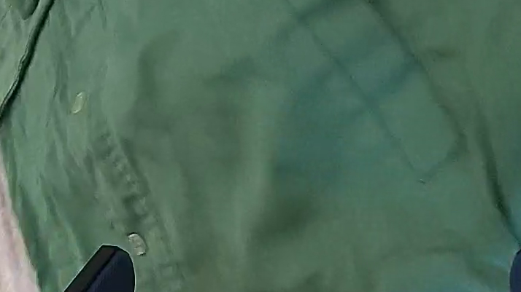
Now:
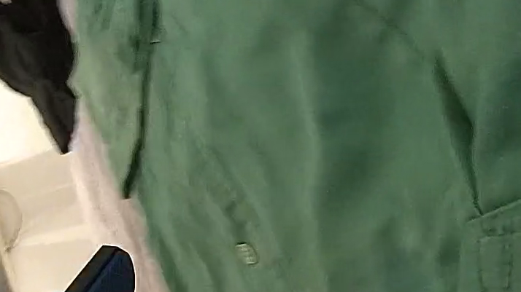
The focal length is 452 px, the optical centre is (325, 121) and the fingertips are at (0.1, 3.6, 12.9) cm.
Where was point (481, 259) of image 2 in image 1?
out of view
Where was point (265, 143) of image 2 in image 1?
[197, 158]
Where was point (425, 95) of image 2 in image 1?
[386, 175]
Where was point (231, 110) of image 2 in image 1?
[159, 115]
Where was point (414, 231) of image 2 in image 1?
[353, 280]
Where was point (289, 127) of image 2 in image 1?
[227, 155]
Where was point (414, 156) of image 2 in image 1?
[360, 223]
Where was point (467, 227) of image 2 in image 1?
out of view
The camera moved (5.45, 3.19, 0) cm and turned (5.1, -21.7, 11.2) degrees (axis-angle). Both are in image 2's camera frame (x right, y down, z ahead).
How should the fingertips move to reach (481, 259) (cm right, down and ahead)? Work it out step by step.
Match in image 1: out of view, so can't triangulate
Depth by eye ≈ 12.0 cm
Right of the camera ≈ 4.5 cm
Down from the camera ≈ 4.0 cm
Offset = (right, down, depth) − fingertips = (4.5, 4.0, 12.0) − (0.1, 3.6, 12.9) = (4.4, 0.4, -0.9) cm
Between the fingers? maybe
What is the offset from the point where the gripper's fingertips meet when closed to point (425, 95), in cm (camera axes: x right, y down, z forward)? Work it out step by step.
Match in image 1: (386, 175)
Lens distortion: small
With the camera's turn undone = (386, 175) rotated by (-5.1, 21.7, -11.2) degrees = (597, 194)
Shift in x = 597 − 425 = 172 px
Pixels from centre = 597 − 325 = 272 px
Depth = (focal length × move right − pixels from centre × move ahead) ÷ shift = (452 × 5.45 − 272 × 0) ÷ 172 = (2463.4 − 0) ÷ 172 = 2463.4 ÷ 172 = 14.3 cm
Right of the camera = (x − centre x) × depth ÷ focal length = (425 − 325) × 14.3 ÷ 452 = 3.2 cm
Down from the camera = (y − centre y) × depth ÷ focal length = (95 − 121) × 14.3 ÷ 452 = -0.8 cm
Offset = (right, down, depth) − fingertips = (3.2, -0.8, 14.3) − (0.1, 3.6, 12.9) = (3.1, -4.4, 1.4) cm
Between the fingers? no
